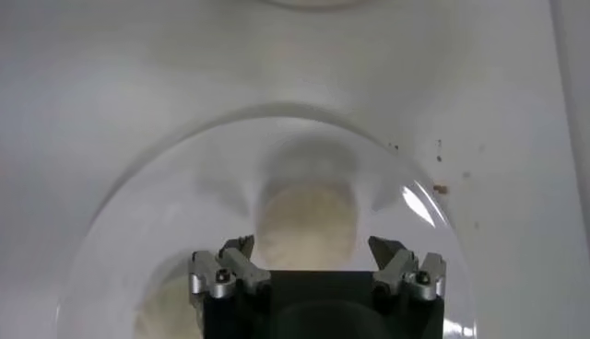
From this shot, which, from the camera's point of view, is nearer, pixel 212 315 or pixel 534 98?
pixel 212 315

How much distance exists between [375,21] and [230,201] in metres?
0.231

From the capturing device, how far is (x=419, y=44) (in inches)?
12.18

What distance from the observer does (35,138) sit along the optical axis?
25.1cm

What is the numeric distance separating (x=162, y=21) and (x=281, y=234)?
225 millimetres

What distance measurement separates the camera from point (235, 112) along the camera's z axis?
0.275m

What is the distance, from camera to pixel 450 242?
261mm

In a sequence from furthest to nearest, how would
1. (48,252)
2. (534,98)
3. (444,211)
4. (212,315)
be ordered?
1. (534,98)
2. (444,211)
3. (48,252)
4. (212,315)

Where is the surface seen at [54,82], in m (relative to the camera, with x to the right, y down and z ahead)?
(-0.212, -0.077, 0.260)

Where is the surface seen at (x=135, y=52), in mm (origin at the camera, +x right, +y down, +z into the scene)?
(-149, -107, 273)

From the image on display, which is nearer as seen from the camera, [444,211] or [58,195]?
[58,195]

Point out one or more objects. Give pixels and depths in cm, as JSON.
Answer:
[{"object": "plate", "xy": [183, 184], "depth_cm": 24.9}]

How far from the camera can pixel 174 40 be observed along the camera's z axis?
0.279 meters

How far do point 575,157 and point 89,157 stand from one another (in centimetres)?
46.8

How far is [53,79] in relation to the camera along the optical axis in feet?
0.854

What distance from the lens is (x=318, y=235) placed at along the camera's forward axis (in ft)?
0.857

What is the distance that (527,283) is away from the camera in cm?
28.4

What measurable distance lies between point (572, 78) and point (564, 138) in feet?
0.226
